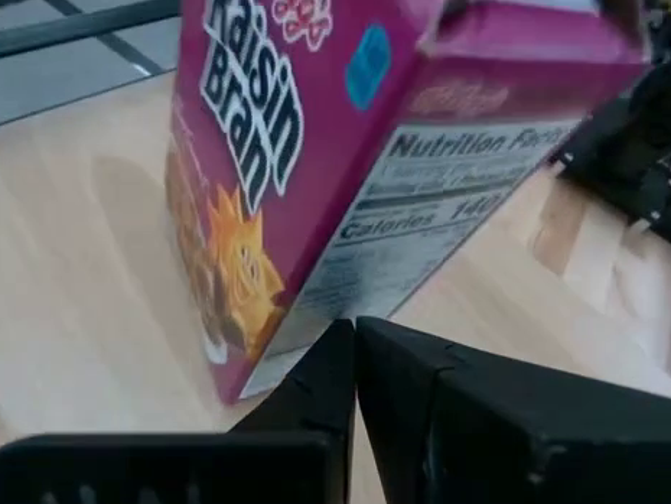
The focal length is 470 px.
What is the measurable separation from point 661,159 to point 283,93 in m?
0.555

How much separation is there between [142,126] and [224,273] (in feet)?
0.329

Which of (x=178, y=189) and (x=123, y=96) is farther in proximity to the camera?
(x=123, y=96)

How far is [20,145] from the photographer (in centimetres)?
15.5

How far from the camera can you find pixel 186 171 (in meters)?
0.129

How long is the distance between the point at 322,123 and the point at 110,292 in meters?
0.099

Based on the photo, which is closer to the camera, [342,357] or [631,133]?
[342,357]

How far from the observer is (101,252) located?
143mm

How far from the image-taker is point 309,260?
81 mm

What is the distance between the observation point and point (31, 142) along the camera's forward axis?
0.157 m

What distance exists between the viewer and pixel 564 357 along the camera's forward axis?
0.631 feet

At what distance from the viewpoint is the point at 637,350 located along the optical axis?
0.694 ft

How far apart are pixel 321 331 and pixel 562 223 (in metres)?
0.476

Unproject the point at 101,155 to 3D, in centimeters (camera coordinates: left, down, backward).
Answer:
(8.6, -3.5, -16.6)

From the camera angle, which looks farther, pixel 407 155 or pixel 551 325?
pixel 551 325

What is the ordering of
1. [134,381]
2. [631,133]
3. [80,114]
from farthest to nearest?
1. [631,133]
2. [80,114]
3. [134,381]

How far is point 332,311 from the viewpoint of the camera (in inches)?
4.02

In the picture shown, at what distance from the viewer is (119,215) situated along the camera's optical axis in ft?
0.503

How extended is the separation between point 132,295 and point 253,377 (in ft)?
0.162

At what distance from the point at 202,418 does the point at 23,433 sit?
43 millimetres

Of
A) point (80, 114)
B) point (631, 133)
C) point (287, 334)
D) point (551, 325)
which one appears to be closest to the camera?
point (287, 334)

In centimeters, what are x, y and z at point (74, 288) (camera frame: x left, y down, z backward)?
(7.7, 1.1, -13.3)

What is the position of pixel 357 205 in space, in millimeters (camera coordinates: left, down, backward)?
(-3, -7, -71)
